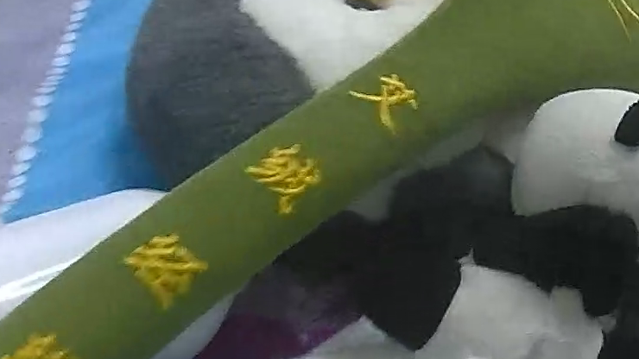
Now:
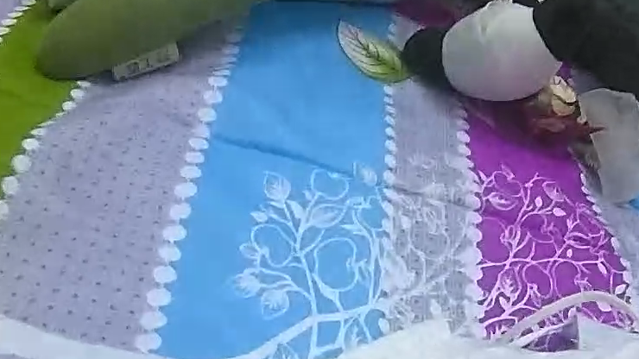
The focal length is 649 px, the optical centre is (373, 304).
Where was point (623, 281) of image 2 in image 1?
out of view
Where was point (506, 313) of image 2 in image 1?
out of view
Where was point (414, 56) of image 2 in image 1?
out of view
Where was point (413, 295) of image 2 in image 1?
out of view
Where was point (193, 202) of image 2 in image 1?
out of view
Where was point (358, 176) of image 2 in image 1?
out of view
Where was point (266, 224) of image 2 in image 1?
out of view
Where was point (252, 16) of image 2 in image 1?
out of view
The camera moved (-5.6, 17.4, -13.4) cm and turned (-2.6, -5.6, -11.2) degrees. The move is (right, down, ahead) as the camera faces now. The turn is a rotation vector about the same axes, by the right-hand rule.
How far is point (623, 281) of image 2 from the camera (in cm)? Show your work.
Match in image 1: out of view, so can't triangulate
Estimated depth ≈ 28.6 cm
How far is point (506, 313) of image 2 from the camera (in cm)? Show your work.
Match in image 1: out of view, so can't triangulate
Estimated depth ≈ 25.5 cm
